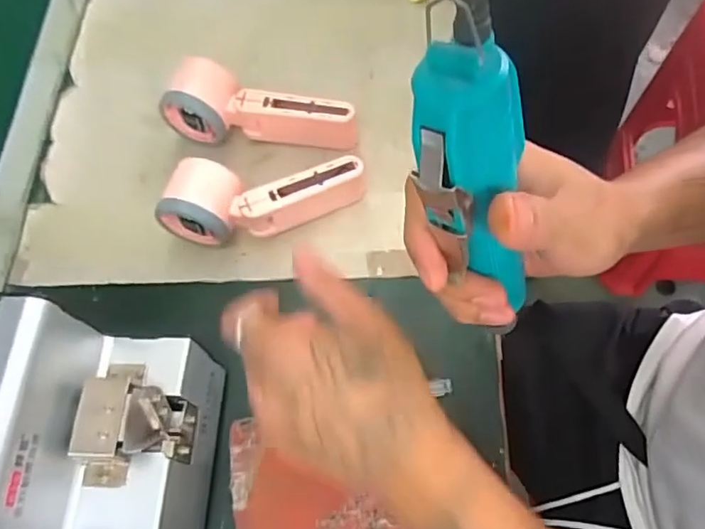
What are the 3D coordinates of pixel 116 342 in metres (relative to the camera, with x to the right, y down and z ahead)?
(-0.151, 0.051, 0.376)

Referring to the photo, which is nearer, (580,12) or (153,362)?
(153,362)

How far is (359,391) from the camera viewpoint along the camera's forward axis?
29.5 centimetres

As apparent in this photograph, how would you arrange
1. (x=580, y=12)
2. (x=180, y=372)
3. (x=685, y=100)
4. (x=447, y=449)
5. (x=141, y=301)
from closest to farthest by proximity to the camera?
(x=447, y=449) → (x=180, y=372) → (x=141, y=301) → (x=580, y=12) → (x=685, y=100)

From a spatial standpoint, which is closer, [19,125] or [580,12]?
[19,125]

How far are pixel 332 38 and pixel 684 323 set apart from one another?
515 mm

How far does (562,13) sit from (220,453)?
0.63 m

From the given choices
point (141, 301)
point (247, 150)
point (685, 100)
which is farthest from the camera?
point (685, 100)

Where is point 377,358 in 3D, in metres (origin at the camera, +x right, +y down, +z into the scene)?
(0.014, 0.052, 0.308)

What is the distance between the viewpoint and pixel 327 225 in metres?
0.49

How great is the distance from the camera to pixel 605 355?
22.97 inches

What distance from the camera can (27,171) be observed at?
0.56 metres

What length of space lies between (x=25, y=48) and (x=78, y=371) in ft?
4.17

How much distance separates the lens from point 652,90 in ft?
3.82

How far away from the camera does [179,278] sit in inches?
19.26

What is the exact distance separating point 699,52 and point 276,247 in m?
0.84

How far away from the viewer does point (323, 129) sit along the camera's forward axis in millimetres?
522

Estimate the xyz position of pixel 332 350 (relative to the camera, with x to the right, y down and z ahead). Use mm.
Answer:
(-10, 48, 309)

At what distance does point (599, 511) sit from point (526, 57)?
571 mm

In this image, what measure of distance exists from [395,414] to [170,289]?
0.27m

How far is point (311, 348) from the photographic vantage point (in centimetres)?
31.0

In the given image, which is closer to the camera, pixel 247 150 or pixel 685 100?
pixel 247 150

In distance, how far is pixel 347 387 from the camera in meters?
0.30
